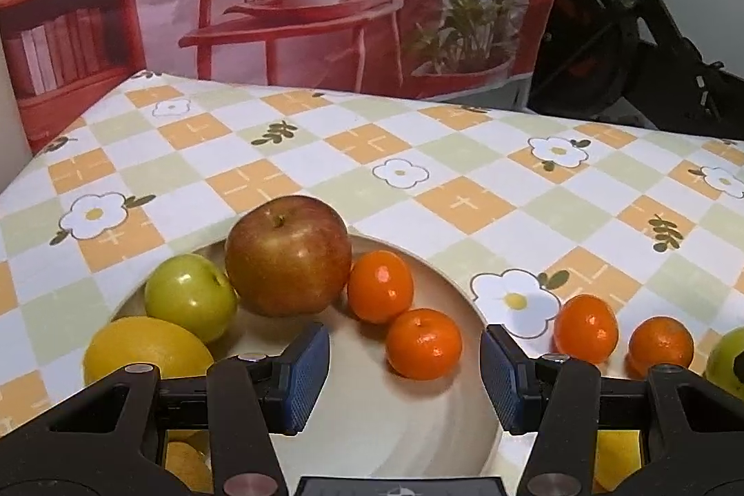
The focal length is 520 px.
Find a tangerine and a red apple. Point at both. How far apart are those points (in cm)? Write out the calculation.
Tangerine: pixel (421, 339), depth ~ 23.7 cm
Red apple: pixel (287, 252), depth ~ 23.8 cm
Gap across the image ~ 7.5 cm
Depth gap = 23.8 - 23.7 = 0.1 cm
Distance = sqrt(gap across the image**2 + depth gap**2) = sqrt(7.5**2 + 0.1**2) = 7.5 cm
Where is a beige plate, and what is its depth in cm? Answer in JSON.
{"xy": [379, 423], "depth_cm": 22.5}
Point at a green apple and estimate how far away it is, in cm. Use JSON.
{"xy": [188, 293], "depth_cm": 22.8}
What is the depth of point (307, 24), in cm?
87.0
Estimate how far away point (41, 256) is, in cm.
28.9
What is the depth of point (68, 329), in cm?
24.7
